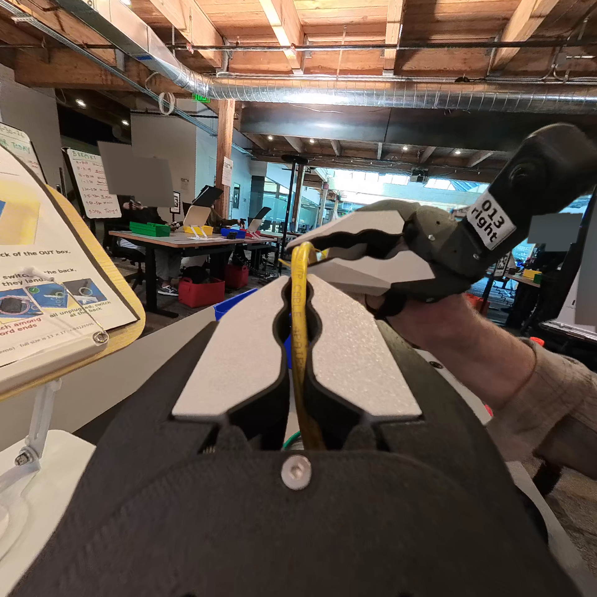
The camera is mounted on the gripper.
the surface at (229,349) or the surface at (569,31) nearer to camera The surface at (229,349)
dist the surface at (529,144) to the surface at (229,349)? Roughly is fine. 0.21 meters
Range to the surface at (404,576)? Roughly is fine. 0.04 meters
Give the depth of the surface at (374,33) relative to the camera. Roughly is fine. 3.16 meters
